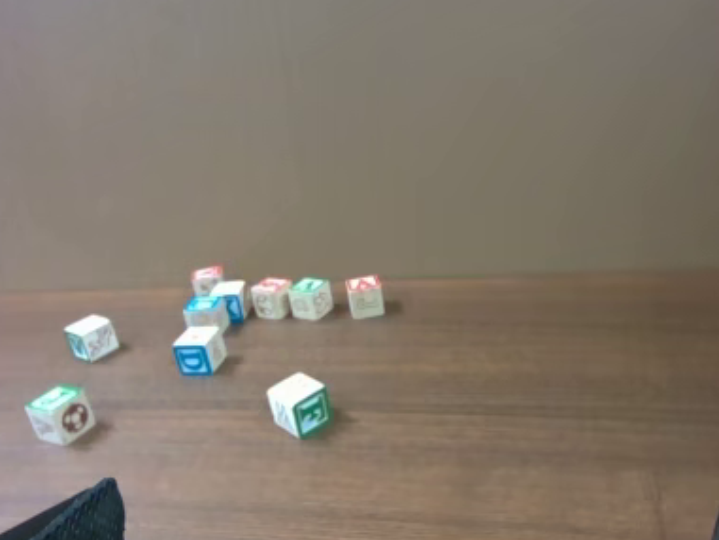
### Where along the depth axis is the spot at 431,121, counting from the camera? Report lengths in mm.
roughly 575 mm

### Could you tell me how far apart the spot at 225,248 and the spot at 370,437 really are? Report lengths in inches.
roughly 13.3 in

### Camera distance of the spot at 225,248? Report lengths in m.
roughly 0.681 m

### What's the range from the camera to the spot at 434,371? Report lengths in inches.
roughly 18.6 in

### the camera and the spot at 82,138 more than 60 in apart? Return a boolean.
false

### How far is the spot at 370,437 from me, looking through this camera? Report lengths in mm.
roughly 411 mm

